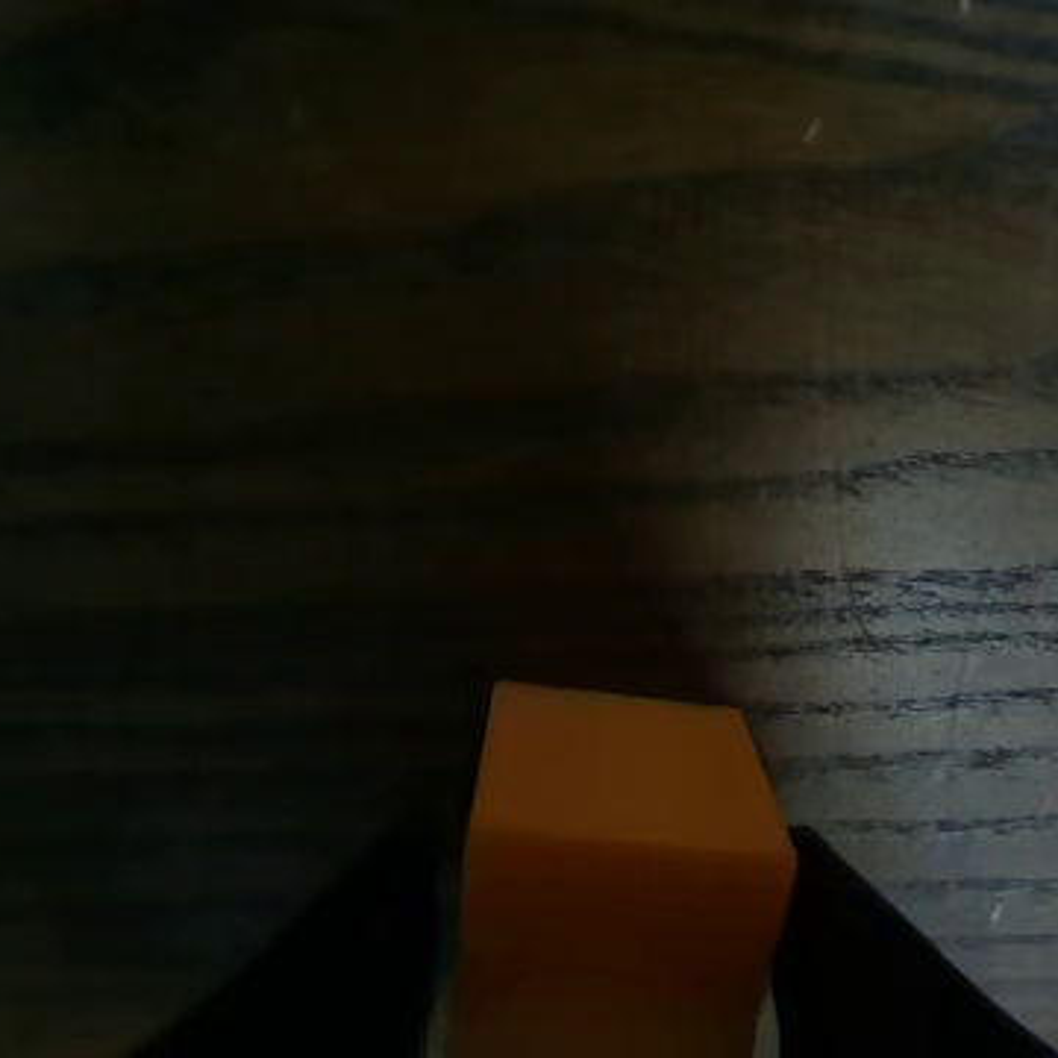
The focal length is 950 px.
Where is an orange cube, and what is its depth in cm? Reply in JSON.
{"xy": [627, 880], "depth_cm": 7.4}
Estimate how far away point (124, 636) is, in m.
0.092
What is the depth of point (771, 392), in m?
0.087
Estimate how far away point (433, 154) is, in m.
0.081
